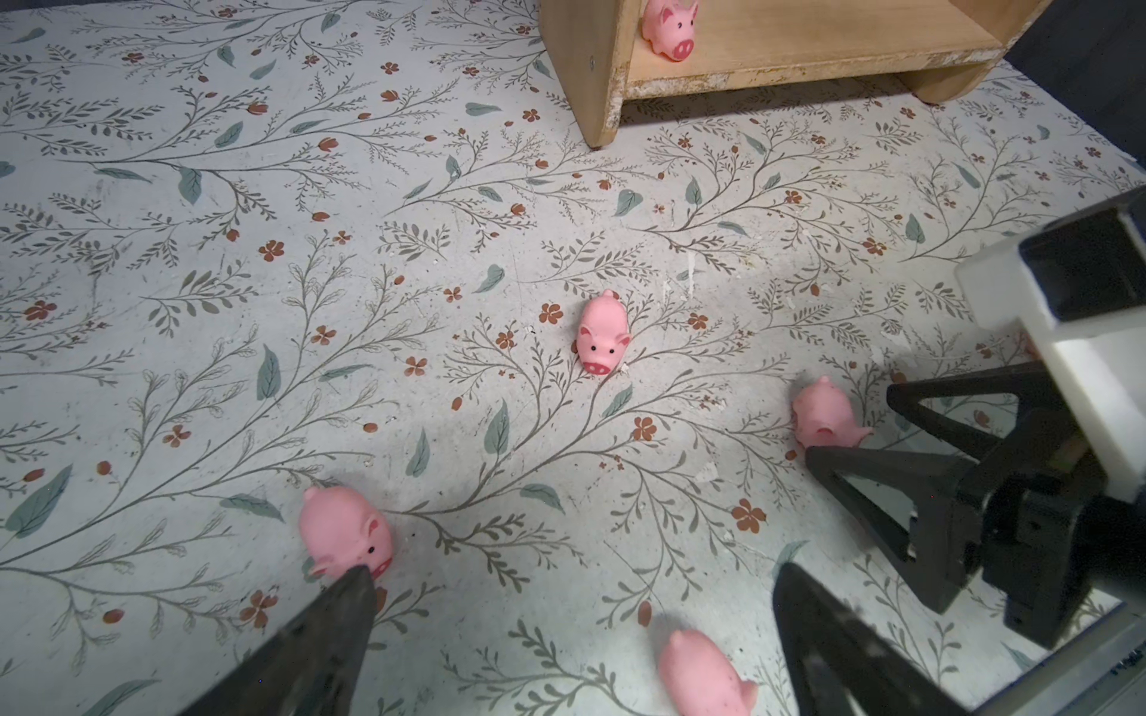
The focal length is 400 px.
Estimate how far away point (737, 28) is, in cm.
33.7
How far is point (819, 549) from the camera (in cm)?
22.8
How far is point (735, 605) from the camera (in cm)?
21.2
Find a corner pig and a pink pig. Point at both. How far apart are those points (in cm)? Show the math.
Corner pig: at (602, 334), depth ≈ 24.6 cm
Pink pig: at (344, 528), depth ≈ 18.7 cm
Difference across the image ≈ 15.1 cm
Depth difference = 24.6 − 18.7 = 5.9 cm
Total distance = √(difference across the image² + depth difference²) = √(15.1² + 5.9²) = 16.2 cm
